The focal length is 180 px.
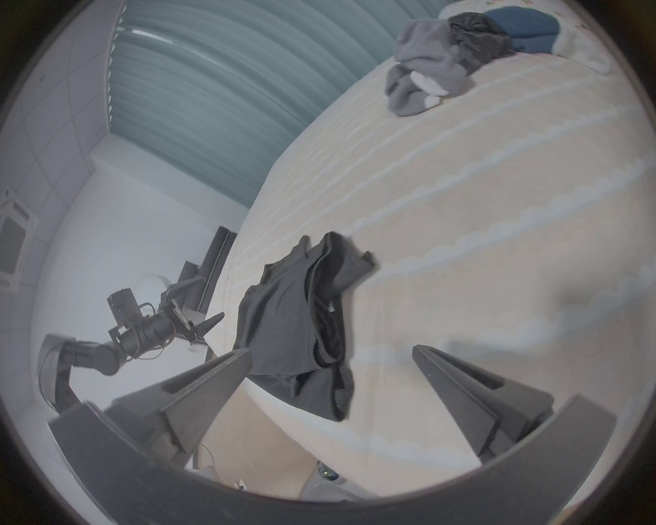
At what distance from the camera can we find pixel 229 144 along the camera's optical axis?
1.563 m

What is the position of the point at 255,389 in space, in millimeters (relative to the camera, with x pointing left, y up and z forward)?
(126, -220, 255)

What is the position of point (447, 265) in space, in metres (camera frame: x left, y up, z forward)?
(-0.097, -0.002, 0.127)

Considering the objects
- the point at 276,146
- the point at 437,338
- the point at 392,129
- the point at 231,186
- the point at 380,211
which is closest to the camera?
the point at 437,338

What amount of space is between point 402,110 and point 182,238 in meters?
2.913

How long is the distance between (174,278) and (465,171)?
2913mm

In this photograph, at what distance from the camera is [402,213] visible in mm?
182

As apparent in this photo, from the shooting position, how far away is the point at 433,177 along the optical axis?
0.165m

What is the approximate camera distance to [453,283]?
11.8 cm

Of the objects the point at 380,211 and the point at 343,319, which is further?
the point at 380,211

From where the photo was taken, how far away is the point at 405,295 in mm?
146

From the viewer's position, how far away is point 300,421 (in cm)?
16.1

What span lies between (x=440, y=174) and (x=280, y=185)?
0.678 metres

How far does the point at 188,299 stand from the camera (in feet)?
6.038

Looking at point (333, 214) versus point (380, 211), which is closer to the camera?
point (380, 211)

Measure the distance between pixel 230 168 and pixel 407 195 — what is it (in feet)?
7.879

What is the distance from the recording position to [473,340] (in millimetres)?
91

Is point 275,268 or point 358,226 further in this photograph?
point 275,268

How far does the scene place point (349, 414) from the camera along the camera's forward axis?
0.423ft

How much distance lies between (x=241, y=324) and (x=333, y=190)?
0.349m

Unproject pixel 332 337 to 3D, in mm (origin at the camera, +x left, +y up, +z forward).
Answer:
(-6, -77, 175)

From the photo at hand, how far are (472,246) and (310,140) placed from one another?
846mm

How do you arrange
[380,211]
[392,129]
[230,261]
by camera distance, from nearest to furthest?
[380,211] < [392,129] < [230,261]
